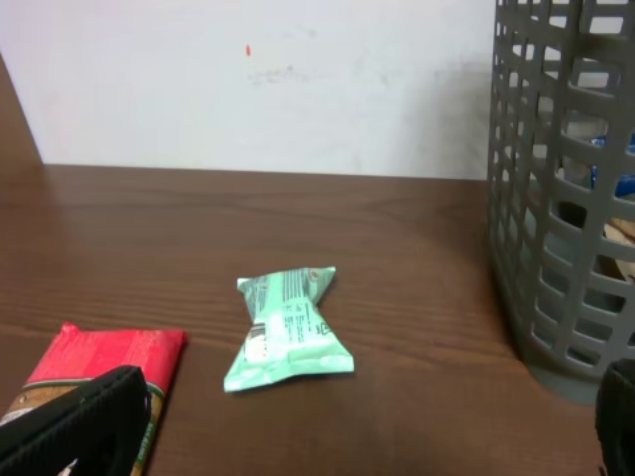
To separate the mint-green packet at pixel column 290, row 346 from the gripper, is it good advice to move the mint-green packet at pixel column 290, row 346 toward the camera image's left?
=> yes
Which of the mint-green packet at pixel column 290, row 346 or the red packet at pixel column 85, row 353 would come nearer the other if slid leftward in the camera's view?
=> the mint-green packet
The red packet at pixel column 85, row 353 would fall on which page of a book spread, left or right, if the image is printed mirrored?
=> right
